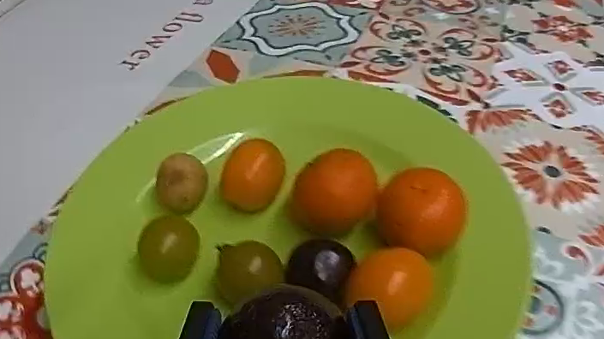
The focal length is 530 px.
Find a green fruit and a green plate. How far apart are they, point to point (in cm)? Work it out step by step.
Green fruit: pixel (168, 246), depth ≈ 21.8 cm
Green plate: pixel (115, 319), depth ≈ 20.7 cm
Difference in the image plane ≈ 3.7 cm
Depth difference = 21.8 − 20.7 = 1.1 cm
Distance = √(difference in the image plane² + depth difference²) = √(3.7² + 1.1²) = 3.9 cm
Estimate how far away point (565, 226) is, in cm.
23.9
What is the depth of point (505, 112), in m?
0.303
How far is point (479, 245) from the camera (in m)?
0.218
